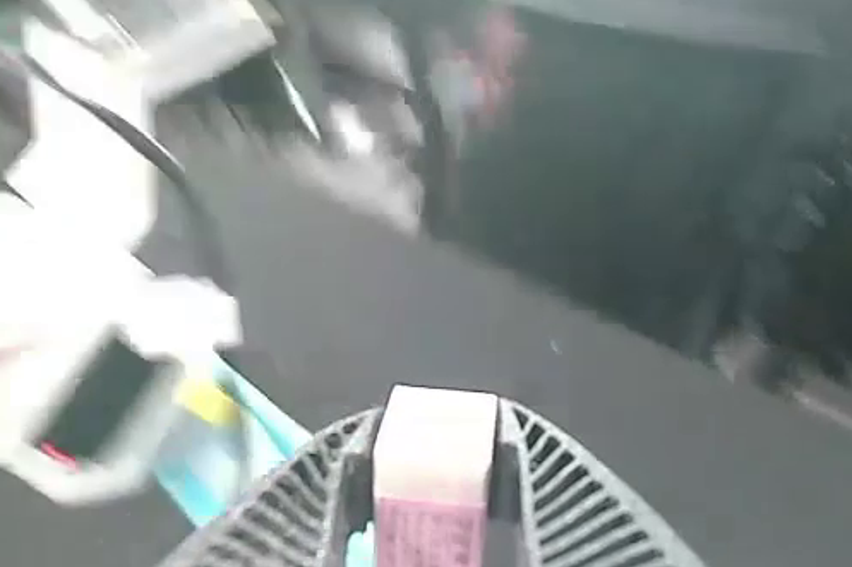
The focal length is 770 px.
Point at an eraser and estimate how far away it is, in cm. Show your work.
Position in the image: (431, 538)
Opposite edges: (374, 543), (482, 555)
Size in pixels = √((482 − 374)² + (555 − 543)²) = 109 px
True size ≈ 1.7 cm
Distance = focal length × true size ÷ size in pixels = 770 × 1.7 ÷ 109 = 12.0 cm
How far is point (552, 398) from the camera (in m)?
0.504
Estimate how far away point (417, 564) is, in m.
0.127
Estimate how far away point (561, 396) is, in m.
0.506
